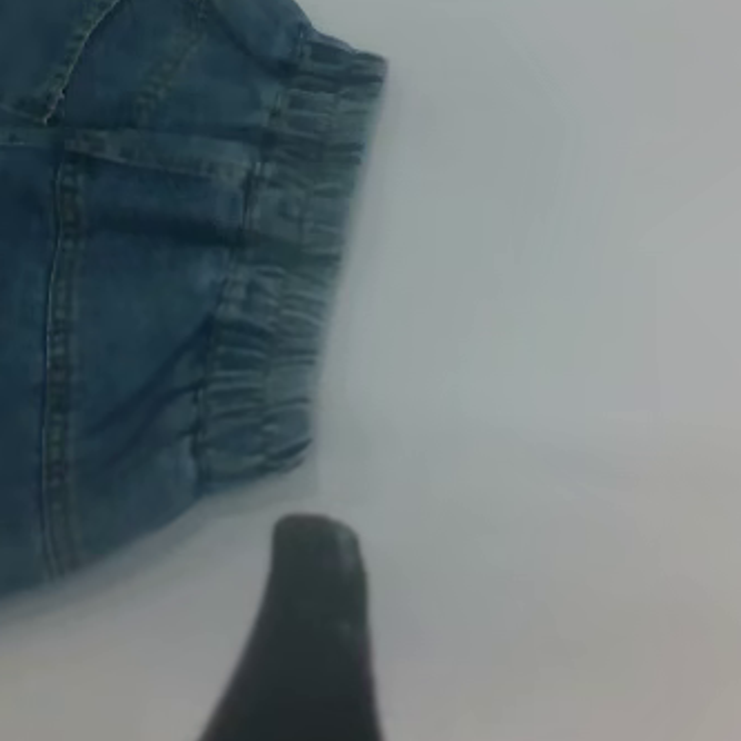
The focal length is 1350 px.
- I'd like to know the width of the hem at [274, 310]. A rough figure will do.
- 0.04 m
